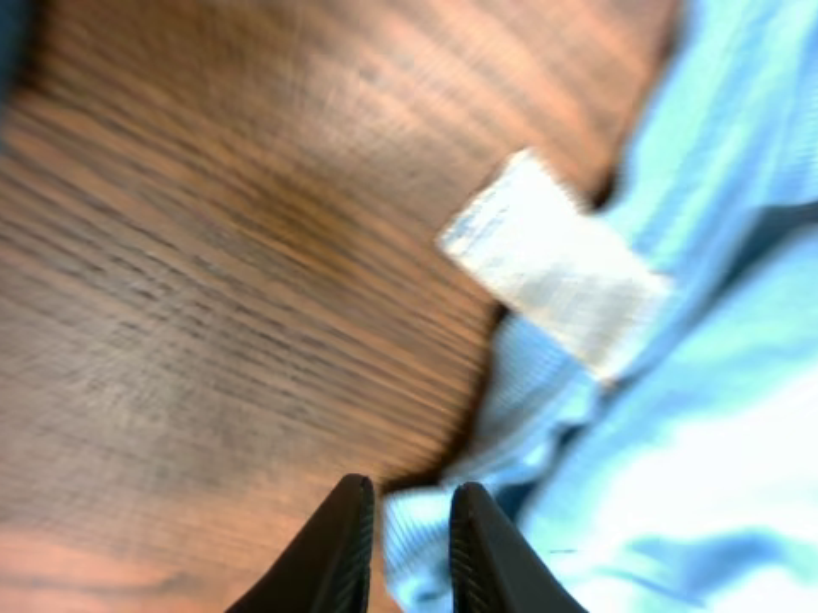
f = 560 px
Question: Tell me how much farther the gripper must advance to line up with the white label.
a. 1.7 cm b. 2.3 cm c. 3.3 cm d. 4.6 cm
Answer: d

Question: How far do the fingertips need to slide left or right to match up with the white label?
a. left: 3.2 cm b. right: 3.2 cm
Answer: b

Question: Does pointing the jaws straight at the white label require an upward or a downward shift in the gripper camera image?
a. up b. down
Answer: a

